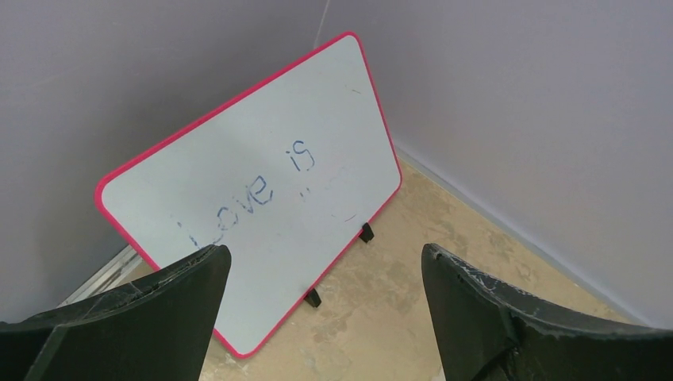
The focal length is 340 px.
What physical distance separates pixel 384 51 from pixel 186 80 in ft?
1.205

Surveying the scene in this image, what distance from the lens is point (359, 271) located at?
593mm

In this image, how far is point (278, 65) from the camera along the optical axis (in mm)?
616

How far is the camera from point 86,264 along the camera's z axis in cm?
47.5

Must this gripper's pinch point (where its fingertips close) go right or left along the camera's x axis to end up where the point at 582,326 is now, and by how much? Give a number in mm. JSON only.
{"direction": "right", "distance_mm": 51}

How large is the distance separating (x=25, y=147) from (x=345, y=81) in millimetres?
381

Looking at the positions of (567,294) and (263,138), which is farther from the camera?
(567,294)

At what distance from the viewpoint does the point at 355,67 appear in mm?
525

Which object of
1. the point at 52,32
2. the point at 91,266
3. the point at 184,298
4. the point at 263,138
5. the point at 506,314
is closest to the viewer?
the point at 506,314

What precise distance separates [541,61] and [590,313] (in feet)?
1.746

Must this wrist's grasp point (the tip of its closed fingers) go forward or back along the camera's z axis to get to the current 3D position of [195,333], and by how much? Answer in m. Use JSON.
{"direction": "back", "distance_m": 0.035}

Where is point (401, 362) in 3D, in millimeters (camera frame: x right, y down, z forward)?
(96, 267, 539)

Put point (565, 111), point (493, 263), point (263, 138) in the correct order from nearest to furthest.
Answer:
point (263, 138) < point (565, 111) < point (493, 263)

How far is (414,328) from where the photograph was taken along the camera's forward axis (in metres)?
0.572

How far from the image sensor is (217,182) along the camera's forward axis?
0.395 metres

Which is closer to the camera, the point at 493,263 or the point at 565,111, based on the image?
the point at 565,111

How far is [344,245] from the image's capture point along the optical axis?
0.568 metres

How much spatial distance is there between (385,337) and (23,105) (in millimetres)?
527

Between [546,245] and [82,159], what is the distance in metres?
0.827

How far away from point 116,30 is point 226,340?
0.363 meters

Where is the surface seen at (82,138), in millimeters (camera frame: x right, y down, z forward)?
(-267, -57, 347)

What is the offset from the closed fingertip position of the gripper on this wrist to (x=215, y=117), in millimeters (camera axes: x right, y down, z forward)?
(-134, -111, 234)

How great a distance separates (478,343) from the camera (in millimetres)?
88

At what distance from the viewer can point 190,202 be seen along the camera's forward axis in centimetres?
37.6

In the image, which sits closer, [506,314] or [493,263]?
[506,314]

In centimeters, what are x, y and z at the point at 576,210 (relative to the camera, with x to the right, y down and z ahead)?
(44.6, 3.2, 64.2)

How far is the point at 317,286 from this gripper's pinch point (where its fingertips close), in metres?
0.429
